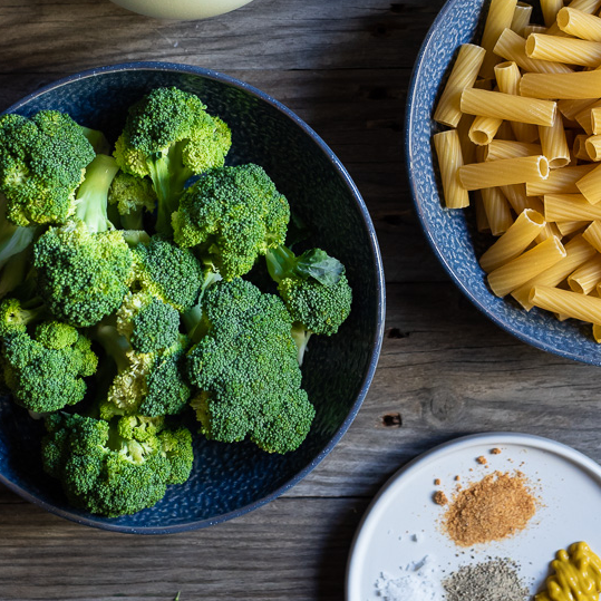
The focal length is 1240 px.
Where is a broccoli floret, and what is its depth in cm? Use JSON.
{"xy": [249, 370], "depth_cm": 55.1}
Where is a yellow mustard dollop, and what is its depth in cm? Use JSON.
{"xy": [571, 593], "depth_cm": 62.0}
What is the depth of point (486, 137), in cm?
57.7
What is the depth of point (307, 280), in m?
0.570
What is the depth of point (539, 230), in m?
0.566
